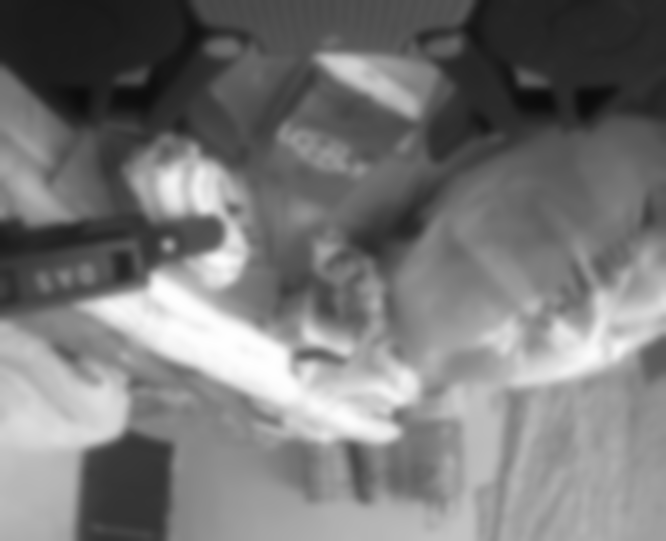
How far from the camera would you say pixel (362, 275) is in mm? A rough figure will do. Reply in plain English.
Pixel (362, 275) sits about 237 millimetres away.
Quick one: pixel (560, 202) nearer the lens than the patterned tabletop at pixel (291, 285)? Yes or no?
yes
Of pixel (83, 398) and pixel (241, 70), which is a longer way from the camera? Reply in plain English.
Pixel (83, 398) is further.
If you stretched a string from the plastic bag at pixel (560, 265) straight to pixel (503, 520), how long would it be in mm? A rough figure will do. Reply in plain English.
Around 1789 millimetres.
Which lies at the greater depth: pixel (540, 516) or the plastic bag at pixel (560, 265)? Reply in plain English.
Pixel (540, 516) is further away.
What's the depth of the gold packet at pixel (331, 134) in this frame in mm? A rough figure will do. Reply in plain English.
The gold packet at pixel (331, 134) sits about 158 millimetres away.
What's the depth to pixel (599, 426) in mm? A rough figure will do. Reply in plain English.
The camera is 1288 millimetres from pixel (599, 426).
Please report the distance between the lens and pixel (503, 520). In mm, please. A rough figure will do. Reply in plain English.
I'd estimate 1331 millimetres.
